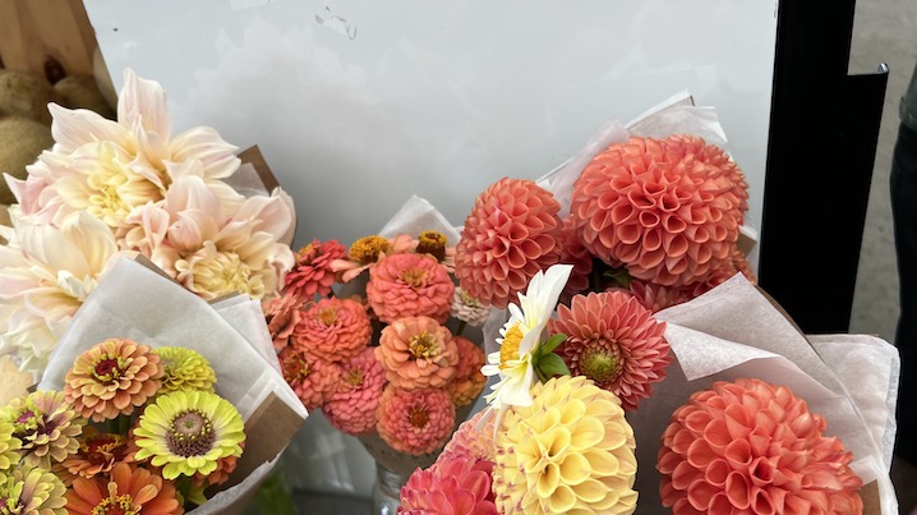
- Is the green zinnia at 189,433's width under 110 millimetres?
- yes
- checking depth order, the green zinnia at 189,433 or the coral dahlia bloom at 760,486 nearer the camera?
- the coral dahlia bloom
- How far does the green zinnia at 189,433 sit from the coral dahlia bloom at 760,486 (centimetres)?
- 31.5 centimetres
